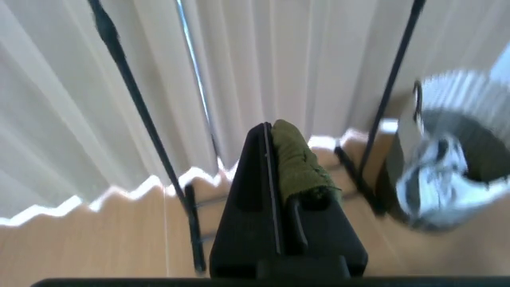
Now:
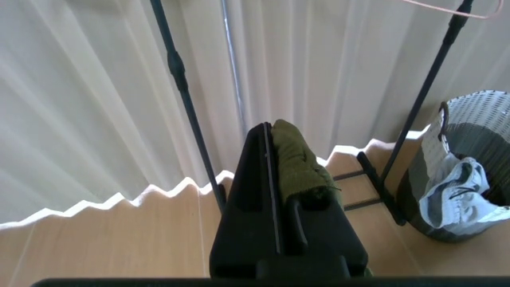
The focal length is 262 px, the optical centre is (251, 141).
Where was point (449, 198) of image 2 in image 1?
[427, 181]
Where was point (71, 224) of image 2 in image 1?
[20, 234]
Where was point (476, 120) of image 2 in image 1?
[451, 104]
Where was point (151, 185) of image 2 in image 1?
[112, 186]
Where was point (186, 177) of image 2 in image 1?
[152, 175]
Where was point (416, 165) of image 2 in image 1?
[393, 153]
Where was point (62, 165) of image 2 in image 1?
[0, 165]
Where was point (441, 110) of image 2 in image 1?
[415, 89]
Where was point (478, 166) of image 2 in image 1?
[454, 142]
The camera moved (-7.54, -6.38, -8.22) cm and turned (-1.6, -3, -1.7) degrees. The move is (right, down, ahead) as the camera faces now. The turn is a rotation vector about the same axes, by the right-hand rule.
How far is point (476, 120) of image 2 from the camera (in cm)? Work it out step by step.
Match in image 1: (451, 104)
Lens distortion: small
Corrected for the turn = (451, 104) rotated by (1.6, 3, 1.7) degrees = (476, 101)
Disparity in y = 101 − 120 = -19 px
Pixels from centre = 101 − 141 = -40 px
Depth = (focal length × move down − pixels from centre × move ahead) / disparity = (262 × (-6.38) − (-40) × (-8.22)) / (-19) = (-1671.56 − 328.8) / (-19) = -2000.36 / (-19) = 105.3 cm
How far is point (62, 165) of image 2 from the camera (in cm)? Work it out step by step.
Match in image 1: (0, 165)
Lens distortion: small
Corrected for the turn = (0, 165) rotated by (1.6, 3, 1.7) degrees = (25, 150)
Disparity in x = 25 − 62 = -37 px
Pixels from centre = 25 − 251 = -226 px
Depth = (focal length × move right − pixels from centre × move ahead) / disparity = (262 × (-7.54) − (-226) × (-8.22)) / (-37) = (-1975.48 − 1857.72) / (-37) = -3833.2 / (-37) = 103.6 cm
